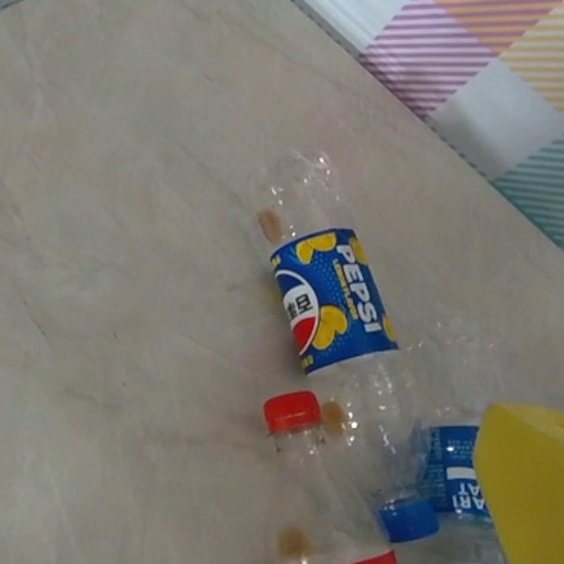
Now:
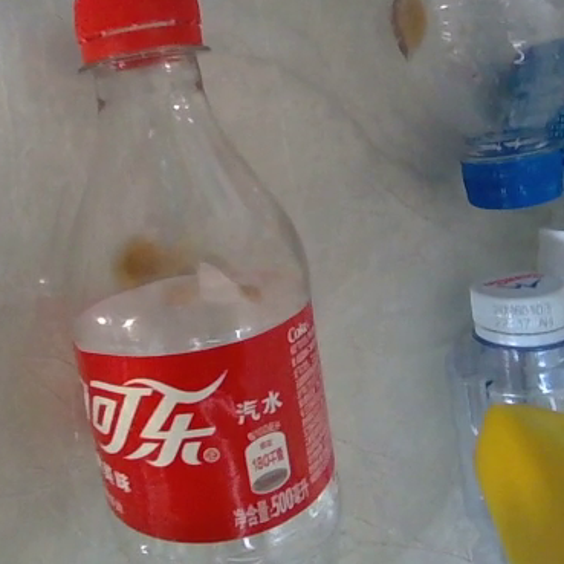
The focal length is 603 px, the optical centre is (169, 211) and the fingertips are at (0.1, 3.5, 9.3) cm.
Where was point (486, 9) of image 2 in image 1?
[370, 413]
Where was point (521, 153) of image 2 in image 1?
[407, 502]
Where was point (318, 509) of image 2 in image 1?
out of view
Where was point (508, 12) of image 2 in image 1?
[379, 415]
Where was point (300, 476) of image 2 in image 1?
out of view
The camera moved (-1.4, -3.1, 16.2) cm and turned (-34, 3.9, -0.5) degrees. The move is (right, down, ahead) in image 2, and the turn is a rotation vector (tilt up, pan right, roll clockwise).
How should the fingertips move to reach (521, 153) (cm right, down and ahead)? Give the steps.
Match in image 1: (407, 502)
Lens distortion: small
Corrected for the turn = (407, 502) rotated by (34, -3.9, 0.5) degrees = (340, 123)
Disparity in x = 340 − 521 = -181 px
Pixels from centre = 340 − 169 = 171 px
Depth = (focal length × move right − pixels from centre × move ahead) ÷ disparity = (603 × (-1.4) − 171 × 16.2) ÷ (-181) = (-844.2 − 2770.2) ÷ (-181) = -3614.4 ÷ (-181) = 20.0 cm
Right of the camera ≈ 11.9 cm
Down from the camera ≈ -1.9 cm
From the fingertips = (right, down, depth) − fingertips = (11.9, -1.9, 20.0) − (0.1, 3.5, 9.3) = (11.8, -5.4, 10.7) cm
If I closed now, would that point be between the fingertips? no
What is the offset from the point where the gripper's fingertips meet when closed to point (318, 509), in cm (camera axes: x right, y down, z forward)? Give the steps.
Match in image 1: out of view, so can't triangulate
Depth by eye ≈ 14.3 cm
Right of the camera = (x − centre x) × depth ÷ focal length = (318 − 169) × 14.3 ÷ 603 = 3.5 cm
Down from the camera = (y − centre y) × depth ÷ focal length = (509 − 211) × 14.3 ÷ 603 = 7.1 cm
From the fingertips = (right, down, depth) − fingertips = (3.5, 7.1, 14.3) − (0.1, 3.5, 9.3) = (3.4, 3.6, 5.0) cm
If I closed now, would that point be between the fingertips? no
